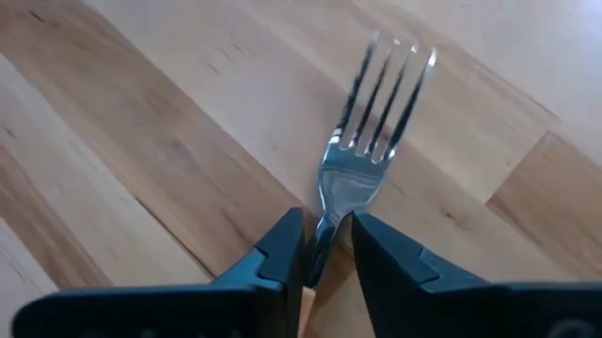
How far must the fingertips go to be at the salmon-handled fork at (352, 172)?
roughly 1.9 cm
